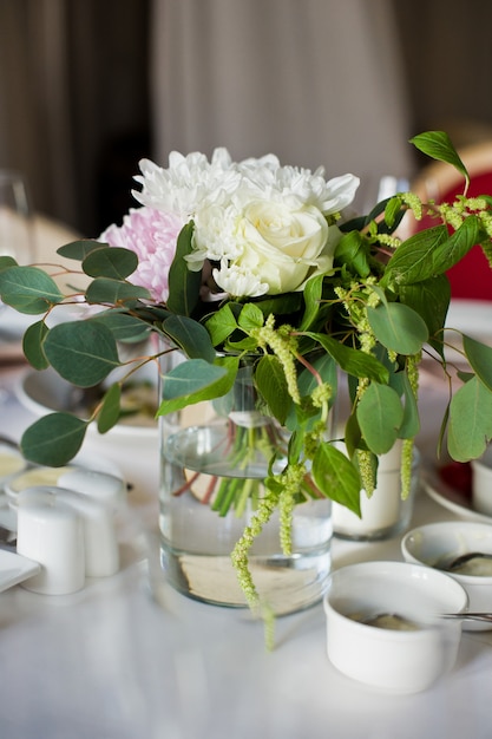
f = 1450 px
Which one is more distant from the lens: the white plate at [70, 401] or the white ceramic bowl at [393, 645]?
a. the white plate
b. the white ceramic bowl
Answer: a
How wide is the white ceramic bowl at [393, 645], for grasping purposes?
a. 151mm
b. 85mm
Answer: b
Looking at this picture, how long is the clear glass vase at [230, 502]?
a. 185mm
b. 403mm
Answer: a
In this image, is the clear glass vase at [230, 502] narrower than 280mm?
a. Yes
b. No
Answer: a
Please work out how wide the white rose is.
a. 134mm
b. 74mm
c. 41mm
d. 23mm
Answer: b
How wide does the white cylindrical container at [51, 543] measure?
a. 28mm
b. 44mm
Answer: b
